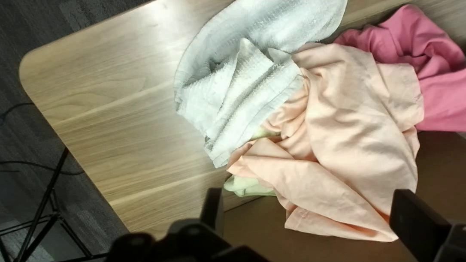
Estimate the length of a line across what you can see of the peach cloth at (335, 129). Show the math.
Real size ≈ 26.2 cm
Opposite edges: (304, 232), (360, 50)
Apparent size = √((360 - 304)² + (232 - 50)²) = 190 px
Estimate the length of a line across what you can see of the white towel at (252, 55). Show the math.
Real size ≈ 15.2 cm
Opposite edges: (213, 17), (292, 94)
Apparent size = √((292 - 213)² + (94 - 17)²) = 110 px
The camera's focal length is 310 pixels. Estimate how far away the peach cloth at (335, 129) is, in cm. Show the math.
Depth = focal length × real size / apparent size = 310 × 26.2 / 190 = 42.7 cm
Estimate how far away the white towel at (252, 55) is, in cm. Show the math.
Depth = focal length × real size / apparent size = 310 × 15.2 / 110 = 42.8 cm
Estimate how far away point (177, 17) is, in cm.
43.6
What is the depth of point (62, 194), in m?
1.478
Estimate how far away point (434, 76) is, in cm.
42.1
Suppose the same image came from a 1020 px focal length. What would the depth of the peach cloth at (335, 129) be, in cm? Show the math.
Depth = focal length × real size / apparent size = 1020 × 26.2 / 190 = 140.7 cm
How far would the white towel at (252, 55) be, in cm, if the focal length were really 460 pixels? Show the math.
Depth = focal length × real size / apparent size = 460 × 15.2 / 110 = 63.6 cm
